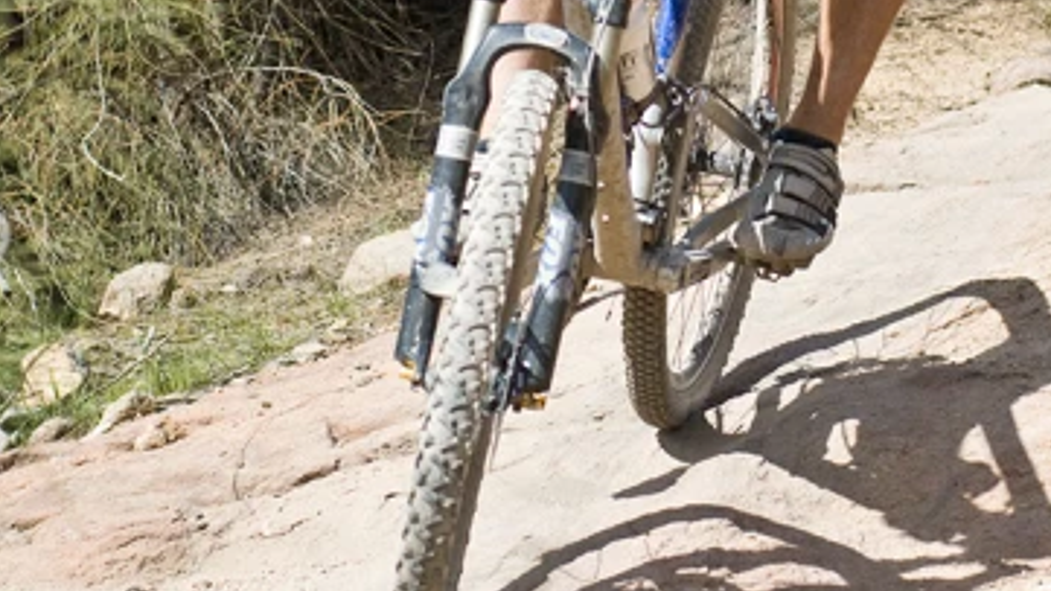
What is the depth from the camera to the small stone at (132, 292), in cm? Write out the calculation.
Edges: (98, 312), (175, 272)
Real size across the view ~ 18.8 cm
Size in the image = sqrt((175 - 98)**2 + (312 - 272)**2) = 87 px
Focal length ~ 4540 px
Distance = focal length * real size / size in the image = 4540 * 18.8 / 87 = 981.1 cm
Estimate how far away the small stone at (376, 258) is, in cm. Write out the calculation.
Edges: (340, 278), (413, 252)
Real size across the view ~ 16.8 cm
Size in the image = sqrt((413 - 340)**2 + (278 - 252)**2) = 77 px
Distance = focal length * real size / size in the image = 4540 * 16.8 / 77 = 990.5 cm
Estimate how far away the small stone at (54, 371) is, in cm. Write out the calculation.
Edges: (21, 374), (86, 374)
Real size across the view ~ 13.2 cm
Size in the image = 86 - 21 = 65 px
Distance = focal length * real size / size in the image = 4540 * 13.2 / 65 = 922.0 cm
